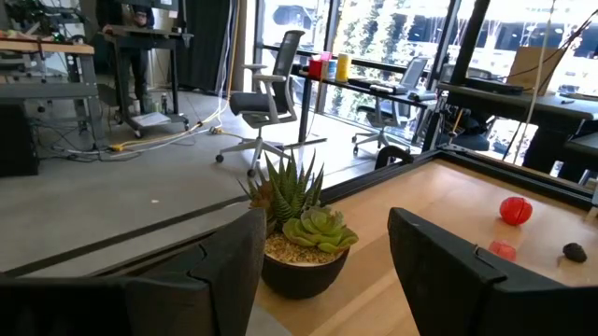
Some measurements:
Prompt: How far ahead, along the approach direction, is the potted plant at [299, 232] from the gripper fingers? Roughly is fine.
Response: It's 17 centimeters.

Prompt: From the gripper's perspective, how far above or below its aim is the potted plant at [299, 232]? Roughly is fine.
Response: Around 11 centimeters down, I think.

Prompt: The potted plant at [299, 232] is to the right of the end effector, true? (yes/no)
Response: No.

